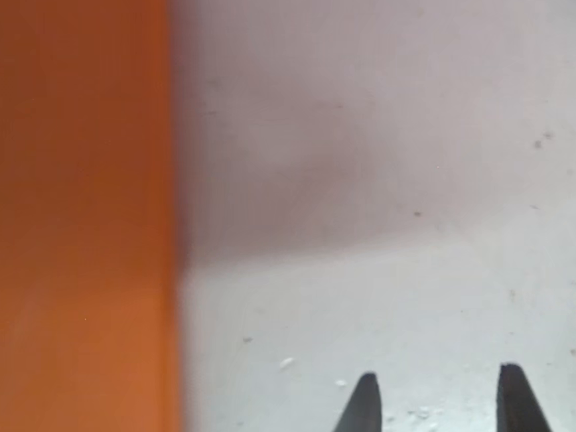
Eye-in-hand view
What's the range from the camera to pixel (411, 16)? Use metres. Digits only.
0.154
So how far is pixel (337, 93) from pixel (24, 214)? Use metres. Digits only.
0.105
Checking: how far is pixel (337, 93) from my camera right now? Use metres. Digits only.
0.159
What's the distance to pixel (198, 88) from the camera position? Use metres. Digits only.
0.163
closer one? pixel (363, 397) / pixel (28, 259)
pixel (363, 397)
